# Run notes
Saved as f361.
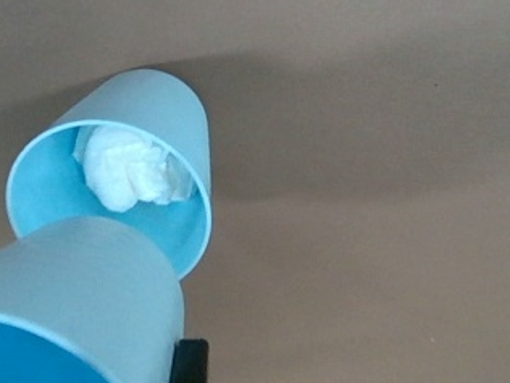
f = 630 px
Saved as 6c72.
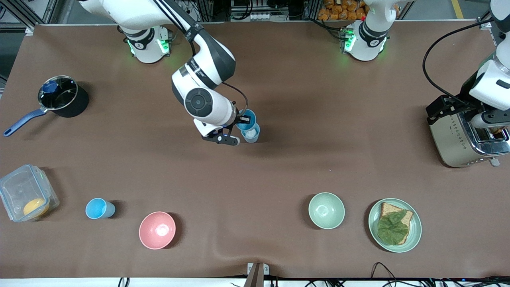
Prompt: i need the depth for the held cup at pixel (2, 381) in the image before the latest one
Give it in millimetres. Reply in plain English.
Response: Approximately 180 mm.

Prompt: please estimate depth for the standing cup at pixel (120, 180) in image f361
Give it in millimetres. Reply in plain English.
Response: Approximately 237 mm.

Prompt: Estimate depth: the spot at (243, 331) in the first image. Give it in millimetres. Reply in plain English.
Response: About 363 mm.

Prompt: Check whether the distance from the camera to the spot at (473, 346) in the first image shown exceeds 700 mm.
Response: Nope

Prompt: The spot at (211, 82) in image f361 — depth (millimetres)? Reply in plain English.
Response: It's about 289 mm away.

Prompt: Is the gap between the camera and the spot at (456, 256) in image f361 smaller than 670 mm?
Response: Yep

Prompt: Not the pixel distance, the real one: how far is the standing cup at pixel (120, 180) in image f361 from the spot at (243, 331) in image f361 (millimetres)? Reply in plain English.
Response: About 158 mm.

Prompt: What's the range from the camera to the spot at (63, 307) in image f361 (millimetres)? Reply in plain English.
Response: 123 mm from the camera.

